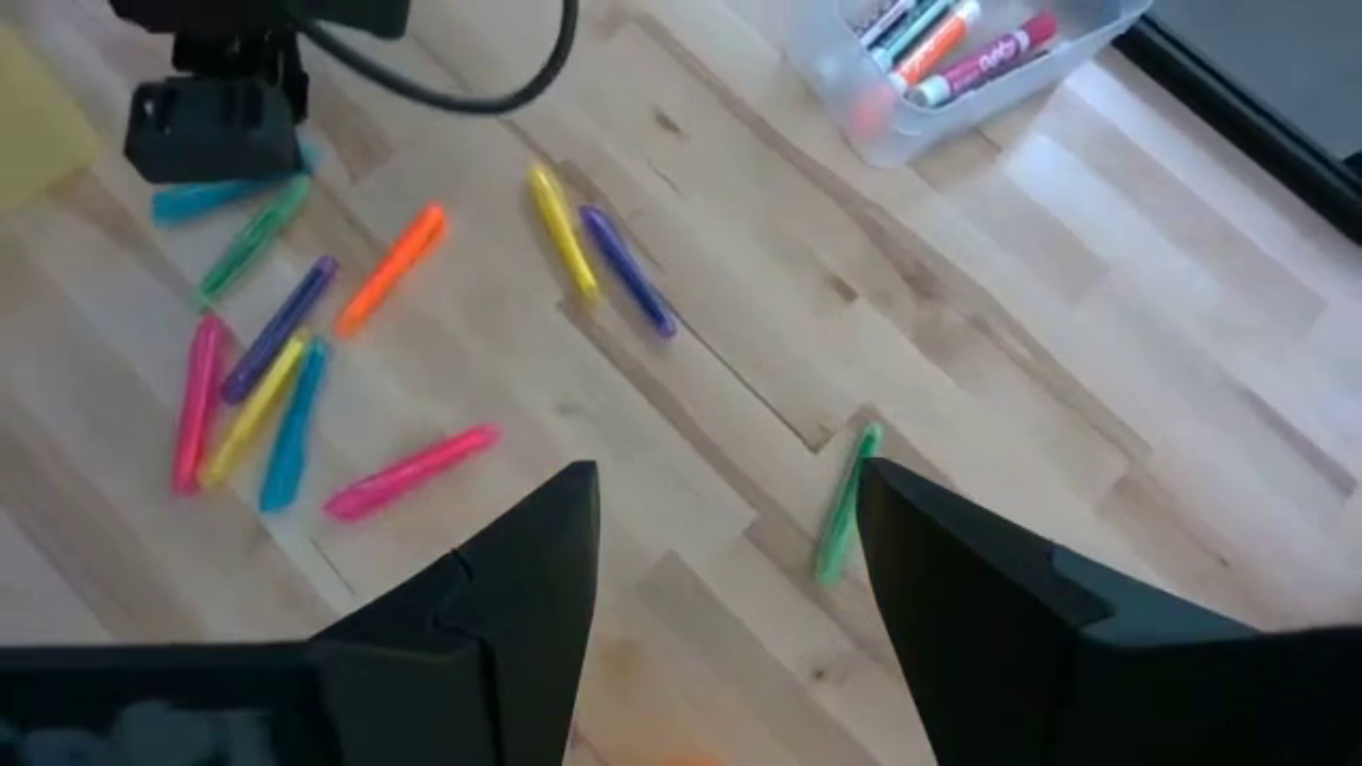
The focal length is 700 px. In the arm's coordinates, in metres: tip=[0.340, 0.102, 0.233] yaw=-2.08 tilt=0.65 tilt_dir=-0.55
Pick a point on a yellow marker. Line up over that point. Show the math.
Yellow marker: at (262, 401)
Where the gripper would land: (681, 558)
Offset right in the image ≈ -0.207 m
Offset up in the image ≈ 0.073 m
Image right, in the arm's axes = (cos(yaw), sin(yaw)) = (cos(-2.08), sin(-2.08)) = (-0.487, -0.873)
Image up, in the arm's axes = (-sin(yaw), cos(yaw)) = (0.873, -0.487)
Move = offset right × image right + offset up × image up = -0.207 × (-0.487, -0.873) + 0.073 × (0.873, -0.487) = (0.165, 0.145) m
Goal = tip + move = (0.340, 0.102) + (0.165, 0.145) = (0.505, 0.247) m
Length of the move = √(0.165² + 0.145²) = 0.220 m
Lined up before moving (within 0.02 m)? 0.220 ≥ 0.02, so no
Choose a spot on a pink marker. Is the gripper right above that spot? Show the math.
Pink marker: at (375, 490)
Where the gripper would land: (681, 558)
Offset right in the image ≈ -0.149 m
Offset up in the image ≈ 0.030 m
Image right, in the arm's axes = (cos(yaw), sin(yaw)) = (cos(-2.08), sin(-2.08)) = (-0.487, -0.873)
Image up, in the arm's axes = (-sin(yaw), cos(yaw)) = (0.873, -0.487)
Move = offset right × image right + offset up × image up = -0.149 × (-0.487, -0.873) + 0.030 × (0.873, -0.487) = (0.099, 0.115) m
Goal = tip + move = (0.340, 0.102) + (0.099, 0.115) = (0.439, 0.217) m
Length of the move = √(0.099² + 0.115²) = 0.152 m
Lined up (within 0.02 m)? 0.152 ≥ 0.02, so no
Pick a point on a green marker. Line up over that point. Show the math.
Green marker: at (835, 545)
Where the gripper would land: (681, 558)
Offset right in the image ≈ 0.076 m
Offset up in the image ≈ 0.007 m
Image right, in the arm's axes = (cos(yaw), sin(yaw)) = (cos(-2.08), sin(-2.08)) = (-0.487, -0.873)
Image up, in the arm's axes = (-sin(yaw), cos(yaw)) = (0.873, -0.487)
Move = offset right × image right + offset up × image up = 0.076 × (-0.487, -0.873) + 0.007 × (0.873, -0.487) = (-0.031, -0.070) m
Goal = tip + move = (0.340, 0.102) + (-0.031, -0.070) = (0.309, 0.032) m
Length of the move = √((-0.031)² + (-0.070)²) = 0.077 m
Lined up before moving (within 0.02 m)? 0.077 ≥ 0.02, so no
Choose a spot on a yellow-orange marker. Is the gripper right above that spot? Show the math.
Yellow-orange marker: at (418, 241)
Where the gripper would land: (681, 558)
Offset right in the image ≈ -0.142 m
Offset up in the image ≈ 0.162 m
Image right, in the arm's axes = (cos(yaw), sin(yaw)) = (cos(-2.08), sin(-2.08)) = (-0.487, -0.873)
Image up, in the arm's axes = (-sin(yaw), cos(yaw)) = (0.873, -0.487)
Move = offset right × image right + offset up × image up = -0.142 × (-0.487, -0.873) + 0.162 × (0.873, -0.487) = (0.211, 0.045) m
Goal = tip + move = (0.340, 0.102) + (0.211, 0.045) = (0.551, 0.147) m
Length of the move = √(0.211² + 0.045²) = 0.216 m
Lined up (within 0.02 m)? 0.216 ≥ 0.02, so no
